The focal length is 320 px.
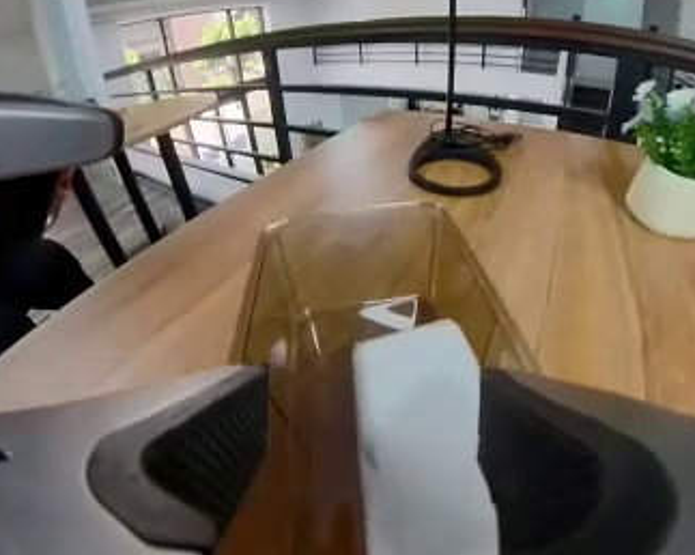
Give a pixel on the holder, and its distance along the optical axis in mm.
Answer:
(315, 287), 275 mm

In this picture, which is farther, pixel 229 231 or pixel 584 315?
pixel 229 231

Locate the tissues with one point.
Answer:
(420, 446)

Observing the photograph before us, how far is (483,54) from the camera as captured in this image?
14.945 feet

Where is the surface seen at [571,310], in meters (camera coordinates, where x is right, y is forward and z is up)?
(0.200, 0.263, -0.037)

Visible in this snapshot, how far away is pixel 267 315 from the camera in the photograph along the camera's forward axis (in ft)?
0.678

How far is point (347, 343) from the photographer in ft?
0.882

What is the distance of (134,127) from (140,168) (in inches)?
84.46

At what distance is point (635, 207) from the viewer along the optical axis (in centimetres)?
33.6

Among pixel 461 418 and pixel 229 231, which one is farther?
pixel 229 231

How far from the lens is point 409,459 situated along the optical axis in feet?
0.399

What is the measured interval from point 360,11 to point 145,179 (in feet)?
15.719

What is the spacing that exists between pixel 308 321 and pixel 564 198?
0.377 meters

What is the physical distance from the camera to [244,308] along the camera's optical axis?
0.175 metres

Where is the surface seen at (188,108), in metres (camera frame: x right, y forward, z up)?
(-0.634, 1.093, 0.635)

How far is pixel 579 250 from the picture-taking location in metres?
0.316

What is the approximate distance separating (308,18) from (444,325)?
7.037 m

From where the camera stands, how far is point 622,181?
40.8cm
